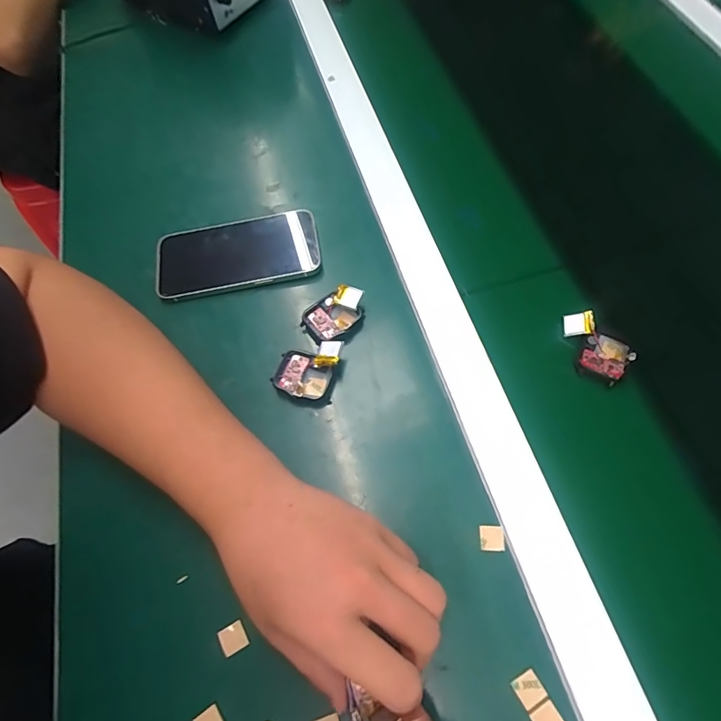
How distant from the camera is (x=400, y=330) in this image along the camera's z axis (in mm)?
416

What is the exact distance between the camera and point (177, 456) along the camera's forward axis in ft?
0.858

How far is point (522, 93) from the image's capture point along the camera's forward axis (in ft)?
4.895

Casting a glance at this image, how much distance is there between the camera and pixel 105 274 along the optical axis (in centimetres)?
38.8

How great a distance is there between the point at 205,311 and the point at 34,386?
0.451 ft

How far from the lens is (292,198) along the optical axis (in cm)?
42.9

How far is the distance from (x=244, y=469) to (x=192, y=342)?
0.148 metres

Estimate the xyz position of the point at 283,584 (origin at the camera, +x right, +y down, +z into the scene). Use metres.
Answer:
(-0.039, 0.114, 0.221)

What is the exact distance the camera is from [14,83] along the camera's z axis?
659mm

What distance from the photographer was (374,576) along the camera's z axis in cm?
22.4

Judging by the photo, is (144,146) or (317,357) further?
(144,146)

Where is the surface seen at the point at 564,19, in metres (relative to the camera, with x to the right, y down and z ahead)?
(0.589, -0.987, 1.253)

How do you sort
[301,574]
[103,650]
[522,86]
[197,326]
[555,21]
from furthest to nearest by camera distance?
[522,86] → [555,21] → [197,326] → [103,650] → [301,574]

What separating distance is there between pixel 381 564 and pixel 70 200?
42.8 cm

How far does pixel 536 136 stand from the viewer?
5.210ft

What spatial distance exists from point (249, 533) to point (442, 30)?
1.705 meters

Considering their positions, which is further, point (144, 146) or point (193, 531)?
point (144, 146)

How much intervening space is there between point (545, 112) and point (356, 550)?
172.5cm

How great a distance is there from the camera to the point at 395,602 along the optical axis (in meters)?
0.222

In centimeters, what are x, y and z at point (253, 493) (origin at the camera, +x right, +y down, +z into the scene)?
(-6.3, 7.8, 25.5)

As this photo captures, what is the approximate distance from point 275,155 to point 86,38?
0.334m

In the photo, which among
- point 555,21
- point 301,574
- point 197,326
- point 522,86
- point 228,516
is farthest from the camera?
point 522,86

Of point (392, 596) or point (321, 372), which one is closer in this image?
point (392, 596)
